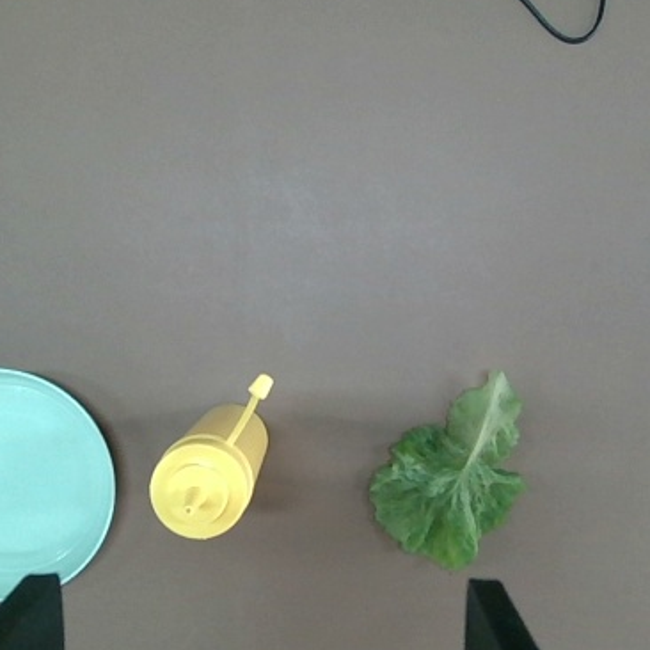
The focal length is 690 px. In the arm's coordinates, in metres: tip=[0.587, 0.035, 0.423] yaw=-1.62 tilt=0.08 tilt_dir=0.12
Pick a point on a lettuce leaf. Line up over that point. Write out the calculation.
Lettuce leaf: pixel (441, 494)
Spot straight below the gripper: (306, 397)
Gap right in the image ≈ 0.112 m
Gap up in the image ≈ -0.082 m
Image right, in the arm's axes = (cos(yaw), sin(yaw)) = (cos(-1.62), sin(-1.62)) = (-0.049, -0.999)
Image up, in the arm's axes = (-sin(yaw), cos(yaw)) = (0.999, -0.049)
Move = gap right · image right + gap up · image up = 0.112 · (-0.049, -0.999) + (-0.082) · (0.999, -0.049) = (-0.087, -0.108) m
New position = tip + move = (0.587, 0.035) + (-0.087, -0.108) = (0.500, -0.073) m
Distance to move = √((-0.087)² + (-0.108)²) = 0.139 m
Lined up before moving (within 0.02 m)? 0.139 ≥ 0.02, so no
